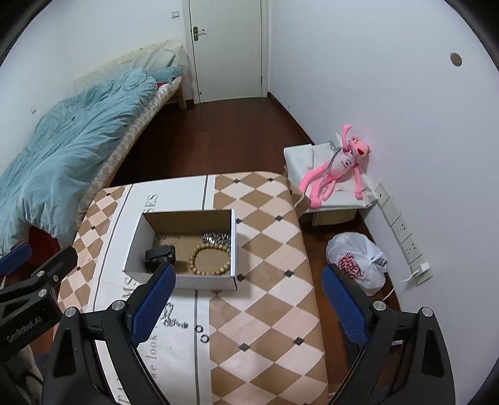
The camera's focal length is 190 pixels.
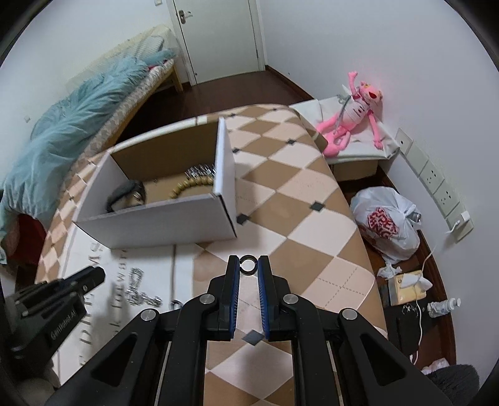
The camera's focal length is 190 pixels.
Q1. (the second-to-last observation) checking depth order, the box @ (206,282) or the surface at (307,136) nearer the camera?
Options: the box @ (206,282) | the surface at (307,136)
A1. the box @ (206,282)

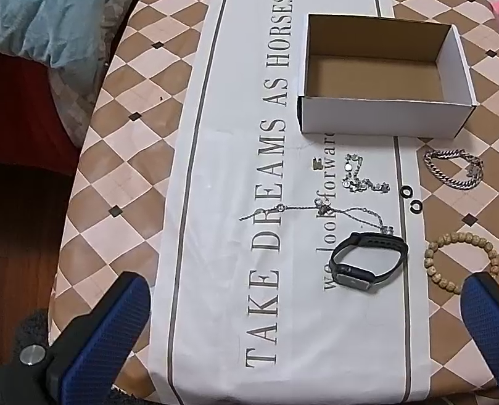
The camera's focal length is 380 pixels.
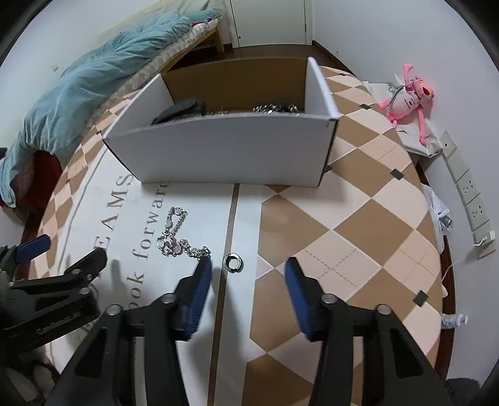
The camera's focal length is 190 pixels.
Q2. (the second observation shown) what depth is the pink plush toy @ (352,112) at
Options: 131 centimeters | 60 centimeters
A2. 60 centimeters

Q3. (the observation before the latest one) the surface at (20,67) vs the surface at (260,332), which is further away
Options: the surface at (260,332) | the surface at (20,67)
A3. the surface at (20,67)

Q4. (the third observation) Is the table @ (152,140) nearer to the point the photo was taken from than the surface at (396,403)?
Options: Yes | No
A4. No

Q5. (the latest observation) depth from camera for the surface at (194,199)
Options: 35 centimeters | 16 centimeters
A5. 16 centimeters

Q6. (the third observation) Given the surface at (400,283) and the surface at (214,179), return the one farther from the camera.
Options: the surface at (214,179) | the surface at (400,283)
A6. the surface at (214,179)

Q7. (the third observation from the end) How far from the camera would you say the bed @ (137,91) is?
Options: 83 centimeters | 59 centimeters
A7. 83 centimeters

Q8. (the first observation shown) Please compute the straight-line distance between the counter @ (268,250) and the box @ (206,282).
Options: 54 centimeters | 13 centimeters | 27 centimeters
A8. 13 centimeters

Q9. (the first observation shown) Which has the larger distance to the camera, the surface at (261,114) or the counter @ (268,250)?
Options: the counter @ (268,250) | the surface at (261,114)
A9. the surface at (261,114)

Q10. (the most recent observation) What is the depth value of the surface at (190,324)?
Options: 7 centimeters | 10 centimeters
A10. 7 centimeters

